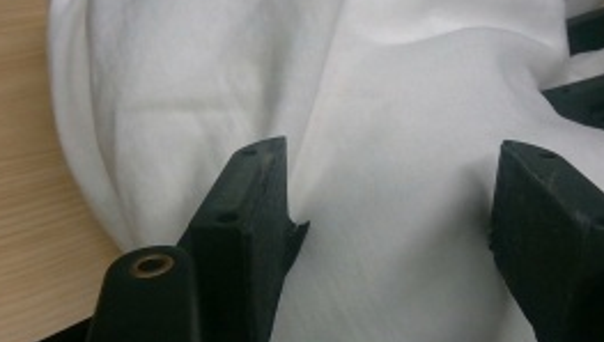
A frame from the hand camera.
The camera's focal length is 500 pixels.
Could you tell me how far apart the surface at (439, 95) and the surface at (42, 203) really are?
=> It comes to 13.4 centimeters.
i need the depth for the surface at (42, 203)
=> The camera is 17.0 centimeters from the surface at (42, 203).
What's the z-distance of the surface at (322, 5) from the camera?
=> 10.4 centimeters.
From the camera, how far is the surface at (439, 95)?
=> It's 10.4 centimeters away.
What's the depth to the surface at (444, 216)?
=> It's about 9.5 centimeters away.
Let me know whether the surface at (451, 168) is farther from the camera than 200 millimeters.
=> No
